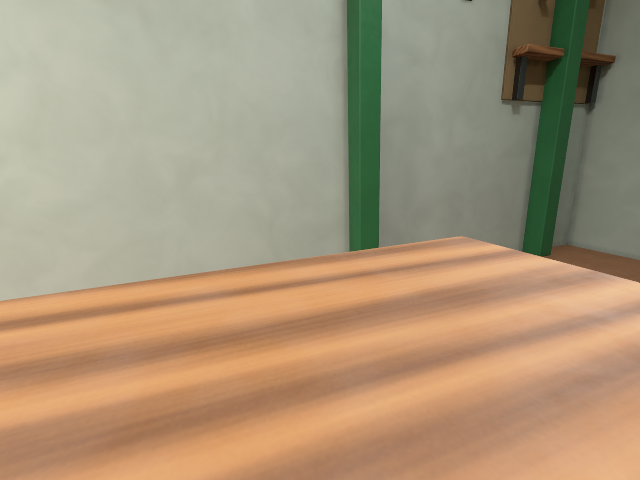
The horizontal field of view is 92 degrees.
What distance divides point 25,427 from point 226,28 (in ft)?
7.115

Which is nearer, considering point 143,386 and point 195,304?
point 143,386

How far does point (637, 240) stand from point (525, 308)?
12.310 feet

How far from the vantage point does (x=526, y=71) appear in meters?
2.589

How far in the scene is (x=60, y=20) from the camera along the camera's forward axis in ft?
5.019

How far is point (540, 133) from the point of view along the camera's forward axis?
9.075 ft

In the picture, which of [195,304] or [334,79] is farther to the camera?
[334,79]

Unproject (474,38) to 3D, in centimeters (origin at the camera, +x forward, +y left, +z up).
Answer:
(237.0, -119.3, 155.6)

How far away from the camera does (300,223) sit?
2199 mm

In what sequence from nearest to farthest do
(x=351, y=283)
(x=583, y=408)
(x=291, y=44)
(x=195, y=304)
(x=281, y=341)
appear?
(x=583, y=408)
(x=281, y=341)
(x=195, y=304)
(x=351, y=283)
(x=291, y=44)

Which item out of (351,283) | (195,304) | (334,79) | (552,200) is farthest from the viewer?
(552,200)

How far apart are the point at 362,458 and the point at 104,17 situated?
2232 millimetres

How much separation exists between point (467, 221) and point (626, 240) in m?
1.505

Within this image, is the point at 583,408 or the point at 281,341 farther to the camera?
the point at 281,341

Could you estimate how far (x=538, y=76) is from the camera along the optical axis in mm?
2645

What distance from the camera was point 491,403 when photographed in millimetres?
103

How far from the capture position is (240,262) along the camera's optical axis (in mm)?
2109

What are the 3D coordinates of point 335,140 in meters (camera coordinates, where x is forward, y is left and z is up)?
(2.158, -0.109, 0.699)

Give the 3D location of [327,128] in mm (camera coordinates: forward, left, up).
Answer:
(2119, -52, 770)

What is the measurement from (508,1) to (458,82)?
0.746m

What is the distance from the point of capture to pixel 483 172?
8.817 ft

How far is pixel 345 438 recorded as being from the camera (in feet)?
0.301

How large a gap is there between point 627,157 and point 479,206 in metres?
1.387
